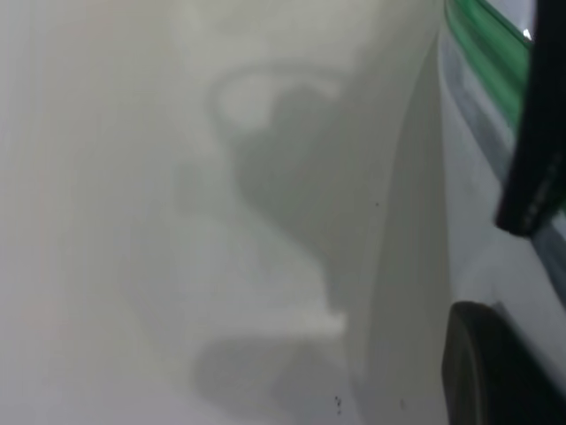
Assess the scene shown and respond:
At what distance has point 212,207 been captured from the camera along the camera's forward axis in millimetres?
261

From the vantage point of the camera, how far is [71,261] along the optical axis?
10.02 inches

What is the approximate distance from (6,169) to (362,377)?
0.195 metres

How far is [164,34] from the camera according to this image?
0.281 metres

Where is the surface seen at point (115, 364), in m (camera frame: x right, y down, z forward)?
(-0.078, 0.065, 0.244)

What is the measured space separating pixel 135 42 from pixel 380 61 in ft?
0.414

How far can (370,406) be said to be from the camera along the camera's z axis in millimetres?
238

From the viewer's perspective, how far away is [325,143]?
10.57 inches

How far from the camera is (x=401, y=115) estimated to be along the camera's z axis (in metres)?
0.272

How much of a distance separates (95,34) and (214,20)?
6.2 cm

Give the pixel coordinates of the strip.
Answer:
(486, 43)

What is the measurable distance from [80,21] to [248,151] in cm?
11.3

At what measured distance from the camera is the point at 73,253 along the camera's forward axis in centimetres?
25.5

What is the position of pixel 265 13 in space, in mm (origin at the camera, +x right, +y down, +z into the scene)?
(-12, -107, 284)

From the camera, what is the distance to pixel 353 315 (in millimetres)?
248
